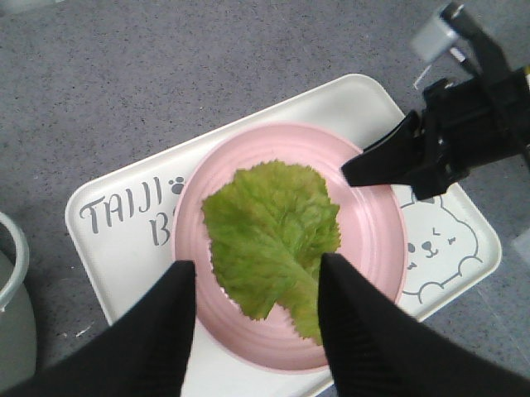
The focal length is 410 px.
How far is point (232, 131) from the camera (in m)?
0.45
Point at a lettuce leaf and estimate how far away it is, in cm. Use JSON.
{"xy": [271, 219], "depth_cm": 32.6}
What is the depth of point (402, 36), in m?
0.55
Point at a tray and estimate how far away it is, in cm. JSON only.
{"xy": [118, 215], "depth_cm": 39.4}
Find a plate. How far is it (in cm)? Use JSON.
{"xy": [269, 343], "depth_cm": 33.5}
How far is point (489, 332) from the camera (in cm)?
40.4
